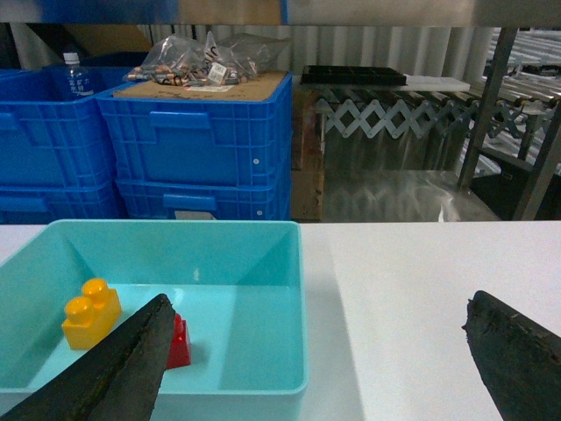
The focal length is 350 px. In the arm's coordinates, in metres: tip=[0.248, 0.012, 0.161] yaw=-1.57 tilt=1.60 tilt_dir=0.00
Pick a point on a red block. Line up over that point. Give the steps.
Red block: at (181, 341)
Going straight down, the gripper lands: below the image
Error right in the image ~ -0.113 m
Error up in the image ~ 0.172 m
Image right, in the arm's axes = (cos(yaw), sin(yaw)) = (cos(-1.57), sin(-1.57)) = (0.001, -1.000)
Image up, in the arm's axes = (-sin(yaw), cos(yaw)) = (1.000, 0.001)
Move = error right * image right + error up * image up = -0.113 * (0.001, -1.000) + 0.172 * (1.000, 0.001) = (0.172, 0.113) m
Goal = tip + move = (0.248, 0.012) + (0.172, 0.113) = (0.420, 0.125) m
Distance to move = sqrt(0.172**2 + 0.113**2) = 0.206 m
Lined up to begin with (within 0.02 m)? 0.206 >= 0.02, so no
